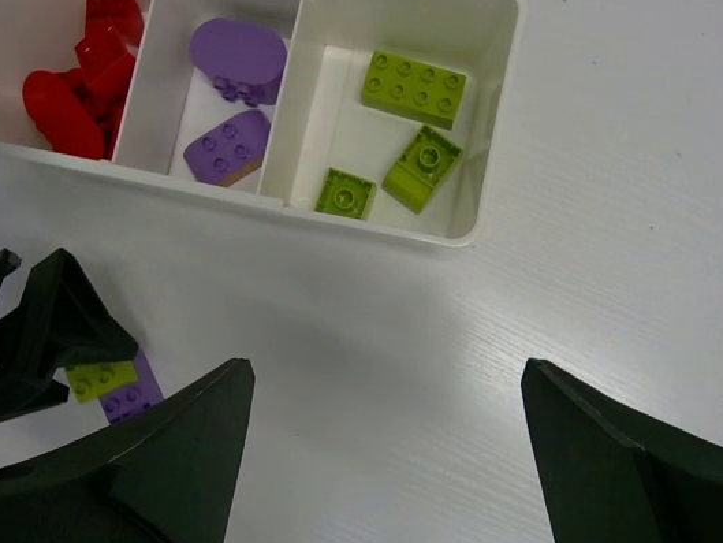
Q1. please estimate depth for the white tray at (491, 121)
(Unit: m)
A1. It's roughly 0.288 meters from the lens.

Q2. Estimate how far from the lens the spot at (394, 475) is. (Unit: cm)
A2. 35.2 centimeters, roughly.

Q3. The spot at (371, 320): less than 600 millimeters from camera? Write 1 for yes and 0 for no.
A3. 1

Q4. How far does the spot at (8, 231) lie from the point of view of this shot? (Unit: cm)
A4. Around 39.5 centimeters.

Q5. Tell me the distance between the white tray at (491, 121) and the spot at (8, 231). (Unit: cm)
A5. About 34.1 centimeters.

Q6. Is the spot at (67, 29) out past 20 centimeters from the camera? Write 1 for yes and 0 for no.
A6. 1

